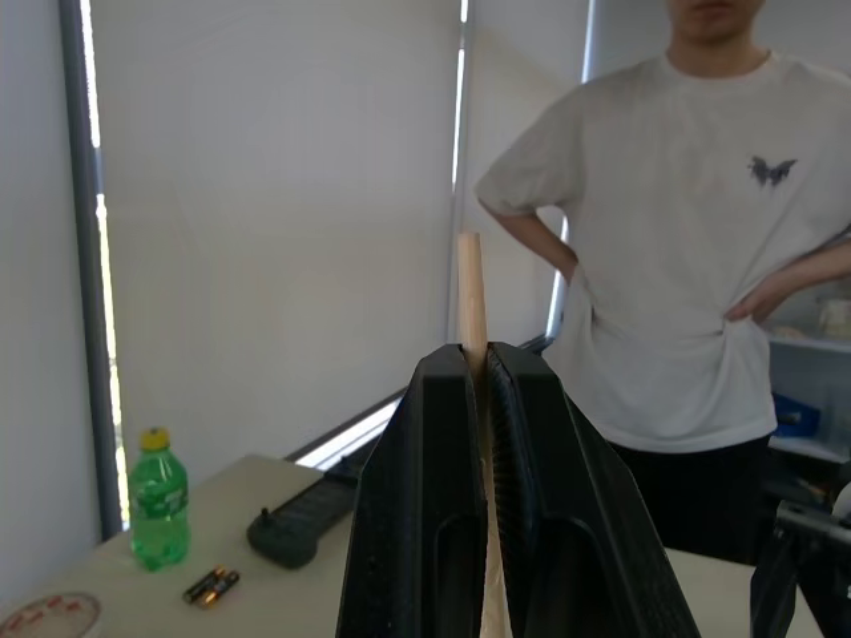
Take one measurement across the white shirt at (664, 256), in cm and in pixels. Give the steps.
Physical size ≈ 64.3 cm
Edges: (664, 57), (664, 452)
Apparent size = 452 - 57 = 395 px
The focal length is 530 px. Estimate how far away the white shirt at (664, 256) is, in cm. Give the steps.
Distance = focal length · physical size / apparent size = 530 · 64.3 / 395 = 86.3 cm
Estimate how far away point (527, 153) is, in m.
0.950
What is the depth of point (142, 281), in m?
0.909
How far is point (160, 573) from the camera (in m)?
0.578
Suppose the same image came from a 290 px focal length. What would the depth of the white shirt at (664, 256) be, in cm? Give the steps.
Distance = focal length · physical size / apparent size = 290 · 64.3 / 395 = 47.2 cm
